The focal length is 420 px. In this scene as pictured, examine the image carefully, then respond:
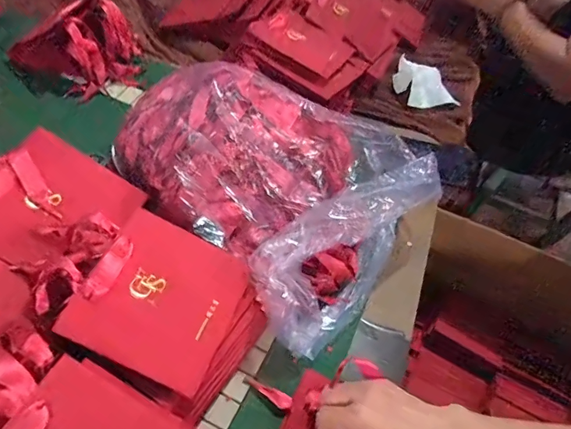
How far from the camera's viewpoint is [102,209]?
467 millimetres

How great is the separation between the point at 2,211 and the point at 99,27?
16.01 inches

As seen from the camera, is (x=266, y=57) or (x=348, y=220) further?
(x=266, y=57)

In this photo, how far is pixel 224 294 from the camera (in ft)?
1.396

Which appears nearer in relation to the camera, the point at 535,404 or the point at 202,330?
the point at 202,330

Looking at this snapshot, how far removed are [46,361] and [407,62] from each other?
70.7 centimetres

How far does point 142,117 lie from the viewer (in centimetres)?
54.2

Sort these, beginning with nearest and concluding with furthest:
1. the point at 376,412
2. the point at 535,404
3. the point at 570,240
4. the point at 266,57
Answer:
the point at 376,412 → the point at 266,57 → the point at 535,404 → the point at 570,240

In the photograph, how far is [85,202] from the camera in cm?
46.0

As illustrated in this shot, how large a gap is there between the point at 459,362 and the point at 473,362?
25 millimetres

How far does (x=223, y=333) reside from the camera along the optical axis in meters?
0.414

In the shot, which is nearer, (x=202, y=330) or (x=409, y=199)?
(x=202, y=330)

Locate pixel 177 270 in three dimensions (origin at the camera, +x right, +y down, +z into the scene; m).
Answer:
(-0.109, 0.056, 0.421)

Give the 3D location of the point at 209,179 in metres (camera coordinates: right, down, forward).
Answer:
(-0.087, -0.041, 0.481)

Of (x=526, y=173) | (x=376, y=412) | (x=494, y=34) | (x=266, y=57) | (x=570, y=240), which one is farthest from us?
(x=570, y=240)

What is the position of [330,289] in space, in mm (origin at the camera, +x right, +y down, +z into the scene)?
(55, 92, 510)

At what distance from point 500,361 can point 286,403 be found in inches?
20.53

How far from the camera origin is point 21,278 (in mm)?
421

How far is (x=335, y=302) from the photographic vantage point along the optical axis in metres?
0.509

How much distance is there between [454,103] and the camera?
0.746 metres

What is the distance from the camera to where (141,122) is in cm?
53.8

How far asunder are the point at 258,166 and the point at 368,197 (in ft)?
0.443

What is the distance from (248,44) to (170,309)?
420 millimetres
